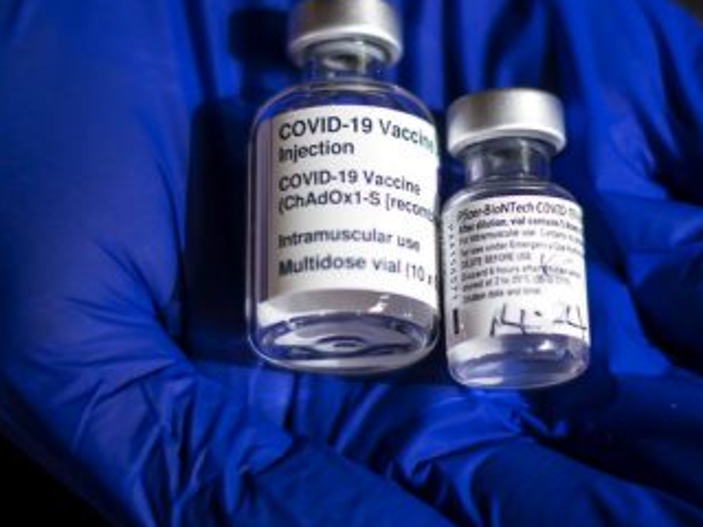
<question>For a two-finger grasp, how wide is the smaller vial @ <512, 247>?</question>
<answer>1.7 cm</answer>
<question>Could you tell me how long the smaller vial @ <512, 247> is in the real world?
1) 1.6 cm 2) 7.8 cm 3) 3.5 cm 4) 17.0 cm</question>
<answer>3</answer>
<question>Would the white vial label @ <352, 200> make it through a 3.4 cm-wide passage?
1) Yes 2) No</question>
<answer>1</answer>
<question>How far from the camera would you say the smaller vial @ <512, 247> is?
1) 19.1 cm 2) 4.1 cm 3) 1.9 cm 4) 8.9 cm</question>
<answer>1</answer>
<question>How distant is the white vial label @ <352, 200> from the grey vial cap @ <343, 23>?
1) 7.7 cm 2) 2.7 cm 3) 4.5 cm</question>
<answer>2</answer>
